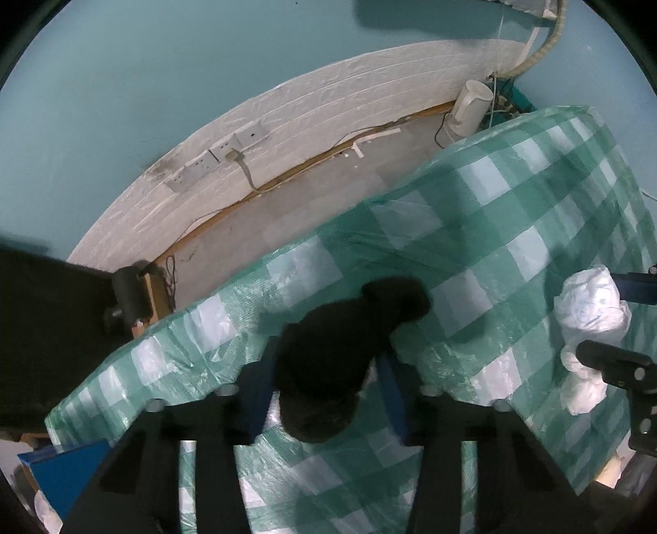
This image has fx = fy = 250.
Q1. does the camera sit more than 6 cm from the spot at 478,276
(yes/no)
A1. Yes

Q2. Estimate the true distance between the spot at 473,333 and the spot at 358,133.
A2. Somewhere around 94.3 cm.

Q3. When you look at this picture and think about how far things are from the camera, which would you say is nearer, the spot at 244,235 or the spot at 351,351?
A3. The spot at 351,351, I think.

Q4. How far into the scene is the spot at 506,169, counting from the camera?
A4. Somewhere near 13.7 cm.

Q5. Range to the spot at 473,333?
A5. The camera is 12.7 cm from the spot at 473,333.

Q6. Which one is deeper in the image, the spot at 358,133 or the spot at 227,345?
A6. The farther one is the spot at 358,133.

